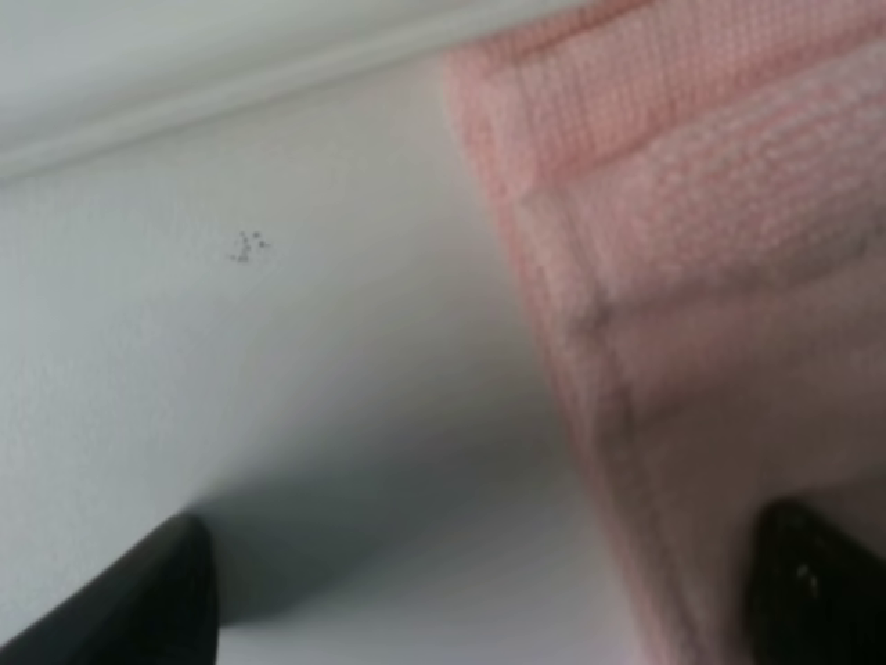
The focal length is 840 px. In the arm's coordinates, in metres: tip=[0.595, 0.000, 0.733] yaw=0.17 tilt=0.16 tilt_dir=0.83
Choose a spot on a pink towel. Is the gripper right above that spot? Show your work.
Pink towel: at (679, 155)
Spot straight below the gripper: (470, 530)
Error right in the picture ~ 0.025 m
Error up in the picture ~ 0.056 m
Picture right, in the arm's axes = (cos(yaw), sin(yaw)) = (cos(0.17), sin(0.17)) = (0.986, 0.169)
Picture up, in the arm's axes = (-sin(yaw), cos(yaw)) = (-0.169, 0.986)
Move = error right * picture right + error up * picture up = 0.025 * (0.986, 0.169) + 0.056 * (-0.169, 0.986) = (0.015, 0.059) m
Goal = tip + move = (0.595, 0.000) + (0.015, 0.059) = (0.610, 0.059) m
Distance to move = sqrt(0.015**2 + 0.059**2) = 0.061 m
Lined up (within 0.02 m)? 0.061 >= 0.02, so no
